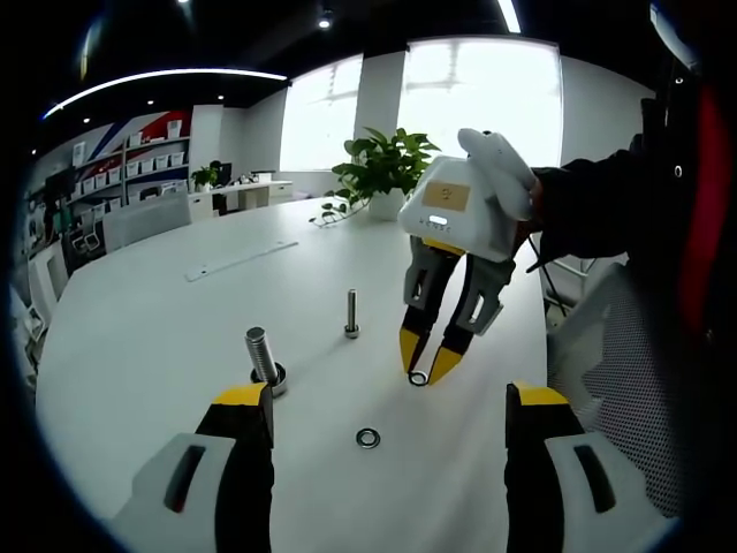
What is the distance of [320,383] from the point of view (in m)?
0.216

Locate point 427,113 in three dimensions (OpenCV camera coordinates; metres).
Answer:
(0.511, -1.904, 2.252)

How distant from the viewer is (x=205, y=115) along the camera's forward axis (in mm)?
3091

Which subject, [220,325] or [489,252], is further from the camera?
[220,325]

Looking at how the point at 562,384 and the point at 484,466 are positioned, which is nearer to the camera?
the point at 484,466

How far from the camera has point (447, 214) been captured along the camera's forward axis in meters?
0.120

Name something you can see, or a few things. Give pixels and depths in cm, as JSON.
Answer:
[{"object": "small bolt", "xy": [351, 313], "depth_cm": 27.4}]

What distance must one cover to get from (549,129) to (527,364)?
8.452 ft

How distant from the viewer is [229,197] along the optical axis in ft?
9.916

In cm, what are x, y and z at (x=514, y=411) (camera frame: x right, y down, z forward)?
(5.3, 5.2, 7.8)

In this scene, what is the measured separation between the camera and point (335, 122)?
3.015 m

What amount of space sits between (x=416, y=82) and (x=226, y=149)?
14.021 ft

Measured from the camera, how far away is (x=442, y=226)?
12.1 cm

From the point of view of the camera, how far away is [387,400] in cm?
20.6

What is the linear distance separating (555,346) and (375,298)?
28.2 centimetres

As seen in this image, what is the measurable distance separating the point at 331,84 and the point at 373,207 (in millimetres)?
3490

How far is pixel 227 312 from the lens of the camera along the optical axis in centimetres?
29.6
